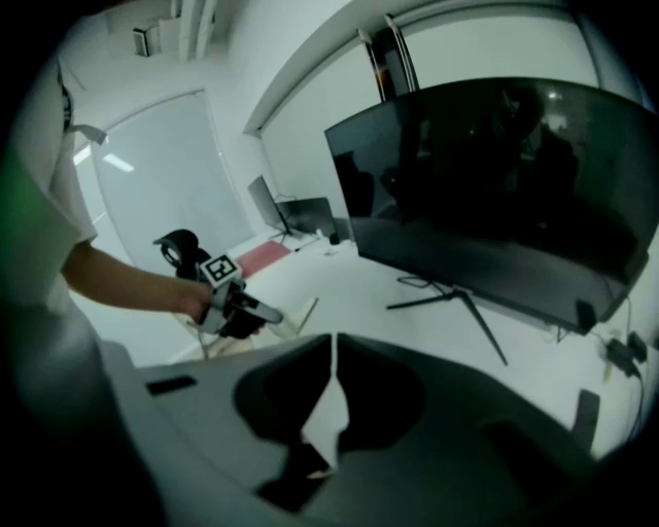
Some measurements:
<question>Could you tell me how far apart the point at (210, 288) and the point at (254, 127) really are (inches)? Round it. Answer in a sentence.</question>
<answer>My estimate is 66in.</answer>
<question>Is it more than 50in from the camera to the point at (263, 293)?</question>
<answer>no</answer>
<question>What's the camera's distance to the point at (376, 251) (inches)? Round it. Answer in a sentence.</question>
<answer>I'd estimate 17in.</answer>
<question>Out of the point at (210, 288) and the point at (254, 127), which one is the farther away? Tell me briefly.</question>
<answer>Probably the point at (254, 127).</answer>
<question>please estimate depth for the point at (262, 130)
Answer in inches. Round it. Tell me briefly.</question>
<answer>Looks like 46in.</answer>
